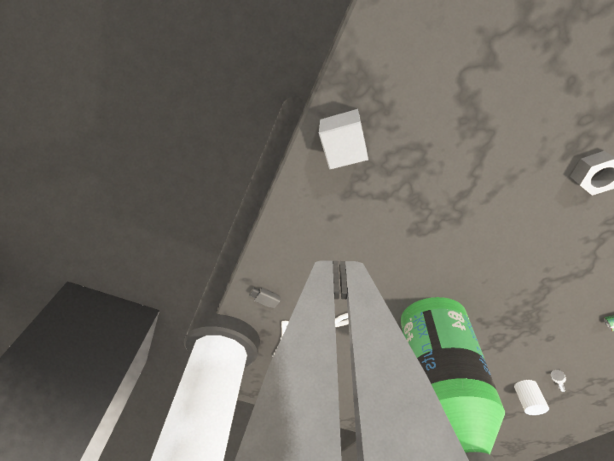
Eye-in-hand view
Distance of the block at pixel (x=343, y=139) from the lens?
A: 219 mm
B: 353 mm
A

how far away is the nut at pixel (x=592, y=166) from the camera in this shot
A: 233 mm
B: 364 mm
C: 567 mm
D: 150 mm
A

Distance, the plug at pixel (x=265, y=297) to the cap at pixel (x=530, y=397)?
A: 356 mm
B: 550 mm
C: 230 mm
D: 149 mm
A

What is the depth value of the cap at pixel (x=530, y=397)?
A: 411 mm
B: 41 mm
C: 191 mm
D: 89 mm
A

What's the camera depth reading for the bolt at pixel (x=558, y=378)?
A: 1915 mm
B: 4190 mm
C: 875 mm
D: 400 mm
D

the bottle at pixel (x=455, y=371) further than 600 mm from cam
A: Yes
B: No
B

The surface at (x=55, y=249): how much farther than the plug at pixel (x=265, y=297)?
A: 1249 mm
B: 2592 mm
A

